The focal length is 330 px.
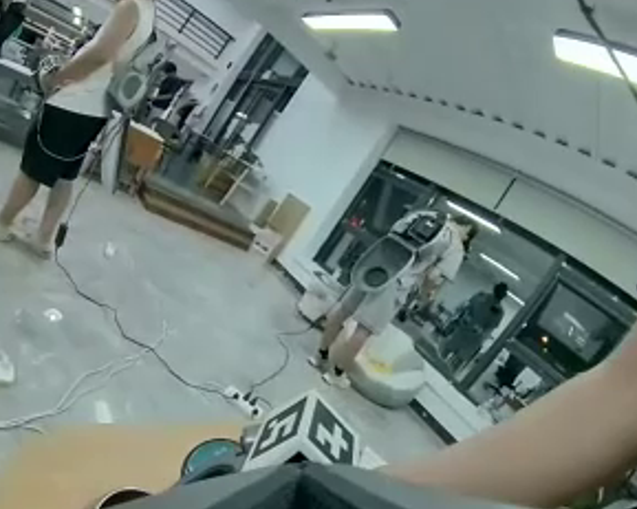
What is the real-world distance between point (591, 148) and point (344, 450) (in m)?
3.497

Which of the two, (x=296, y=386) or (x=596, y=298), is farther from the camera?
(x=596, y=298)

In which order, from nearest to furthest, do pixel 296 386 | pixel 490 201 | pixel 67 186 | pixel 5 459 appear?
pixel 5 459 → pixel 67 186 → pixel 296 386 → pixel 490 201

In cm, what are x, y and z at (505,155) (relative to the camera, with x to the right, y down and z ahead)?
(189.8, -105.3, 318.5)

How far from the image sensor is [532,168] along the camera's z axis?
2.984 meters

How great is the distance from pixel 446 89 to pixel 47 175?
3.613 meters

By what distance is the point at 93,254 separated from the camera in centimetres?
199.1

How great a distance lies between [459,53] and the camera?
2.672 meters

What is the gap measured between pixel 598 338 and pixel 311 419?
3.365 m

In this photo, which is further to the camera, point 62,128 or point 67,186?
point 67,186

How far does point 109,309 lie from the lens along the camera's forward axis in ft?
5.220

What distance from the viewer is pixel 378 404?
2.514 m

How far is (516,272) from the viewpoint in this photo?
3019mm

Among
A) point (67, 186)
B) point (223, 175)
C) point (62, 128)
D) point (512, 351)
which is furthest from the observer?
point (223, 175)

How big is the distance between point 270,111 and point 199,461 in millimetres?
6552

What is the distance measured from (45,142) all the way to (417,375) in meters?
3.181

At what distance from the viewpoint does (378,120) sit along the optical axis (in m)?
4.317

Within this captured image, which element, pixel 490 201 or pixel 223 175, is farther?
pixel 223 175

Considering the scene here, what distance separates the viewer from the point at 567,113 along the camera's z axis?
2376 millimetres

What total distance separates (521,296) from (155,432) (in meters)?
3.293

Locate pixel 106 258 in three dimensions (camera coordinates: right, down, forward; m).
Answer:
(-1.441, -0.007, 2.044)

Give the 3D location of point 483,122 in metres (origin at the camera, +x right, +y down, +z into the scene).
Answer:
(1.782, -1.473, 3.409)

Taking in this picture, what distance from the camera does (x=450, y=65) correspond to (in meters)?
2.911
